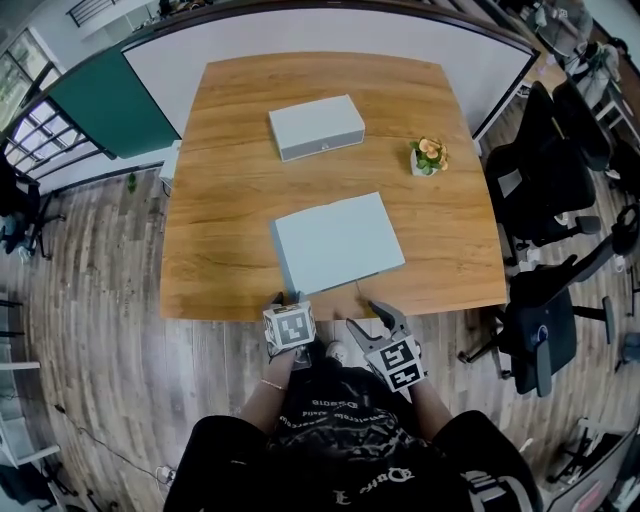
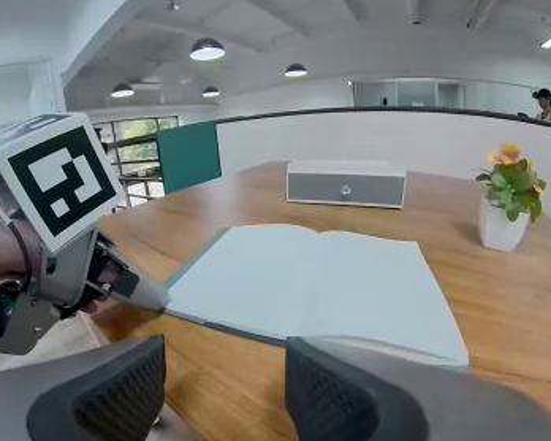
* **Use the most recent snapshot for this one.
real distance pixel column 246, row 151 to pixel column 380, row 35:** 541.7 centimeters
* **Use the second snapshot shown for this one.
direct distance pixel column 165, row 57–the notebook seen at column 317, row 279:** 627.1 centimeters
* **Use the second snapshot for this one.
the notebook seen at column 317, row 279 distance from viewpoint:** 27.5 centimeters
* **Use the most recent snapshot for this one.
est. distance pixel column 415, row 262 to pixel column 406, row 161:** 75.0 centimeters
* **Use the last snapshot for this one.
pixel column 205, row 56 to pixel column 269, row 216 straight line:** 394.3 centimeters
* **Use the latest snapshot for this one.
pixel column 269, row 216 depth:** 47.6 centimeters
